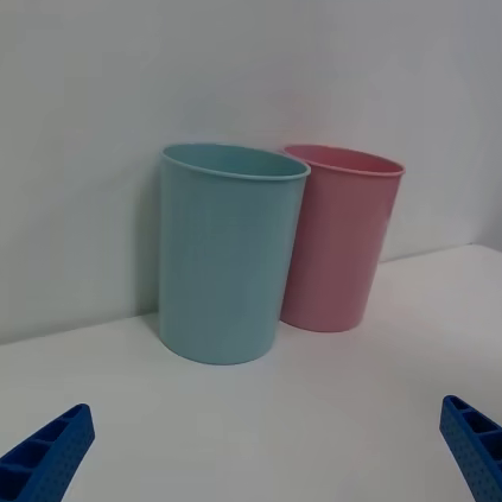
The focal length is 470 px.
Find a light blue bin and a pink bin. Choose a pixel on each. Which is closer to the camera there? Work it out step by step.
Light blue bin: pixel (226, 234), depth ≈ 47.2 cm
Pink bin: pixel (344, 215), depth ≈ 56.6 cm
Compare the depths: 47.2 < 56.6
Answer: light blue bin
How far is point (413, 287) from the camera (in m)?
0.82
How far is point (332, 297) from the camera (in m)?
0.62
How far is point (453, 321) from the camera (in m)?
0.72
